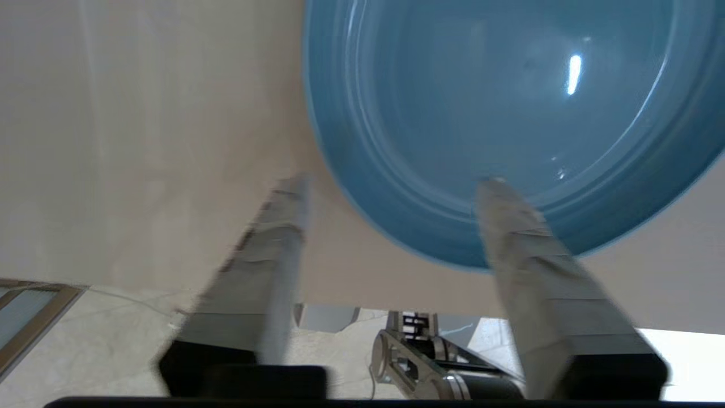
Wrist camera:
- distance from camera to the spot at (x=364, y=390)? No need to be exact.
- I'd say 156 cm.
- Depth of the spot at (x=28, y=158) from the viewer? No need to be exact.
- It's about 17 cm away.
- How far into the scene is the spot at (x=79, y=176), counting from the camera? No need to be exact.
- Looks like 18 cm.
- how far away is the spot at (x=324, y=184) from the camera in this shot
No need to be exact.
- It's about 19 cm away.
